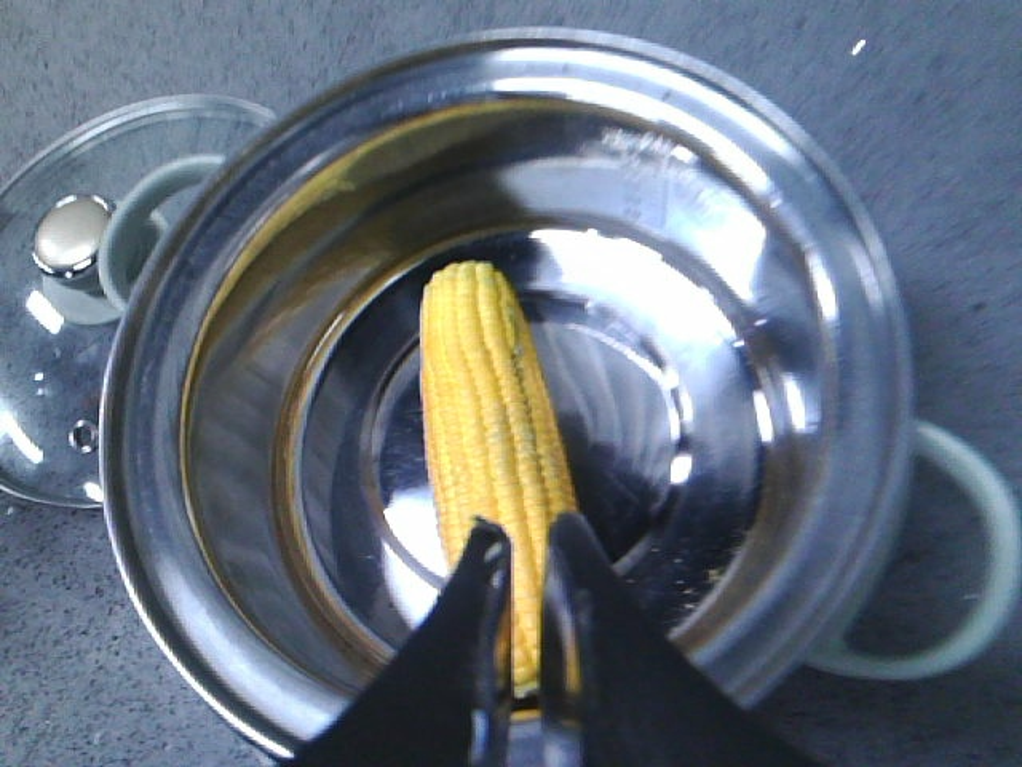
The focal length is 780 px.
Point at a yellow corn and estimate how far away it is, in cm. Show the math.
Pixel: (487, 433)
Endpoints: (433, 488), (569, 465)
Span in pixels = sqrt((569 - 433)**2 + (488 - 465)**2) = 138 px
Physical span ~ 4.7 cm
Distance from the camera = focal length * physical span / span in pixels = 780 * 4.7 / 138 = 26.6 cm
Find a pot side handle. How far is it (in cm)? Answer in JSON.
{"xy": [958, 560], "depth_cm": 32.0}
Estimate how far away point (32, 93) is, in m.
0.499
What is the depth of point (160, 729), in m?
0.333
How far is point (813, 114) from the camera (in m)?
0.409
